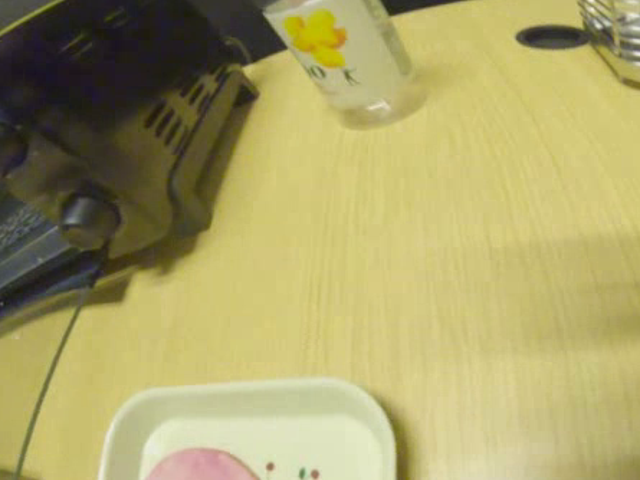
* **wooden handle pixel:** Not found
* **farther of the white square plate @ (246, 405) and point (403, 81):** point (403, 81)
